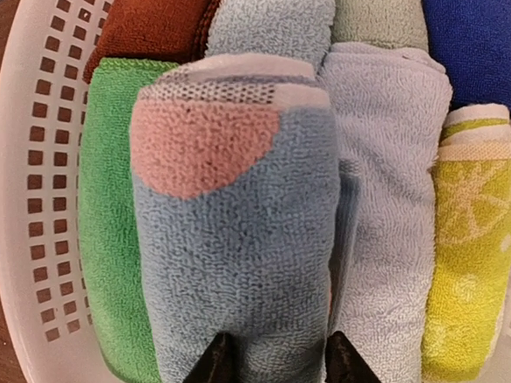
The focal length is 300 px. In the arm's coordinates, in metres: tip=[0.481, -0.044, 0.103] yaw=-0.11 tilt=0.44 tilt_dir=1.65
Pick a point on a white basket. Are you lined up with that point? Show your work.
White basket: pixel (39, 114)
Going straight down, the gripper lands at: (280, 345)
Error right in the picture: about -0.102 m
Error up in the picture: about 0.088 m
Picture right, in the arm's axes = (cos(yaw), sin(yaw)) = (cos(-0.11), sin(-0.11)) = (0.994, -0.110)
Picture up, in the arm's axes = (-sin(yaw), cos(yaw)) = (0.110, 0.994)
Move = error right * picture right + error up * picture up = -0.102 * (0.994, -0.110) + 0.088 * (0.110, 0.994) = (-0.092, 0.099) m
New position = tip + move = (0.481, -0.044) + (-0.092, 0.099) = (0.389, 0.055) m
Distance to move = sqrt((-0.092)^2 + 0.099^2) = 0.135 m
Lined up (within 0.02 m)? 0.135 >= 0.02, so no
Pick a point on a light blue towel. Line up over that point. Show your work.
Light blue towel: pixel (269, 17)
Going straight down, the gripper lands at: (280, 345)
Error right in the picture: about -0.002 m
Error up in the picture: about 0.122 m
Picture right, in the arm's axes = (cos(yaw), sin(yaw)) = (cos(-0.11), sin(-0.11)) = (0.994, -0.110)
Picture up, in the arm's axes = (-sin(yaw), cos(yaw)) = (0.110, 0.994)
Move = error right * picture right + error up * picture up = -0.002 * (0.994, -0.110) + 0.122 * (0.110, 0.994) = (0.011, 0.121) m
New position = tip + move = (0.481, -0.044) + (0.011, 0.121) = (0.492, 0.077) m
Distance to move = sqrt(0.011^2 + 0.121^2) = 0.121 m
Lined up to begin with (within 0.02 m)? 0.121 >= 0.02, so no
